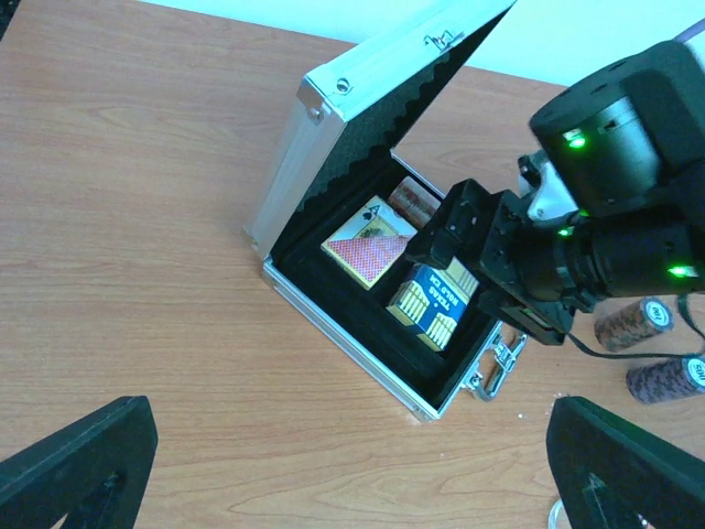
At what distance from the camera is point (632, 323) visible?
441 millimetres

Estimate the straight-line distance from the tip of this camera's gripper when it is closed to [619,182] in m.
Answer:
0.183

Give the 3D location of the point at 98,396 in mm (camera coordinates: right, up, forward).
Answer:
(-196, -102, 336)

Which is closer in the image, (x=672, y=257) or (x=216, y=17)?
(x=672, y=257)

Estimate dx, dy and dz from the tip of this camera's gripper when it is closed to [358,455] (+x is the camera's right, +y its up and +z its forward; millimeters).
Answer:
(8, -126, 269)

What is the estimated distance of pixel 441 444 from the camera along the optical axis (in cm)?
38.6

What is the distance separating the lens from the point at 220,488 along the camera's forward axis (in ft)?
1.077

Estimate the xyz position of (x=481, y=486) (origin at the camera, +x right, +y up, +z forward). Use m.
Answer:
(0.119, -0.194, 0.378)

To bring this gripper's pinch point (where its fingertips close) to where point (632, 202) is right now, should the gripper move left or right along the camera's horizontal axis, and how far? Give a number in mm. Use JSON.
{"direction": "right", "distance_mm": 137}

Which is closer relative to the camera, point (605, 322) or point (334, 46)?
point (605, 322)

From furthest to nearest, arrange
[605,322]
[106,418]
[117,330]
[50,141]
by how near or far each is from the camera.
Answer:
[605,322] > [50,141] > [117,330] > [106,418]

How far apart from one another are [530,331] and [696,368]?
0.695ft

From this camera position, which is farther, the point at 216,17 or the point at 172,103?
the point at 216,17

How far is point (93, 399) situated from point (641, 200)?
389 millimetres

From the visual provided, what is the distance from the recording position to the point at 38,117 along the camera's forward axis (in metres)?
0.434

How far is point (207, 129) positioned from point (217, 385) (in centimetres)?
28.4

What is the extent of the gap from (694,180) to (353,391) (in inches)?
11.47

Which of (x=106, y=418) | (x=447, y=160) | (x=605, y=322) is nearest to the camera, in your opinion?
(x=106, y=418)

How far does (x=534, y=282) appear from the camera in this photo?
0.919 feet

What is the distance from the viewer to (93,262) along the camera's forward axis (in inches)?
15.03

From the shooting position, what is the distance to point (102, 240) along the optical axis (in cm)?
39.3

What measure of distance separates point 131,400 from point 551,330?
0.302 meters

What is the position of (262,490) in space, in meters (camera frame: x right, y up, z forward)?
(-0.067, -0.175, 0.335)

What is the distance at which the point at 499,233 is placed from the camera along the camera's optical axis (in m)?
0.293

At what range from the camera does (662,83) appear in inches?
6.97

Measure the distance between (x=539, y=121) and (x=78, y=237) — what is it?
0.386m

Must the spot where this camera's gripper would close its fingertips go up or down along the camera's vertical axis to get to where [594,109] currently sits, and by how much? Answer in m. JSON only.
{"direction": "up", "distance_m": 0.106}
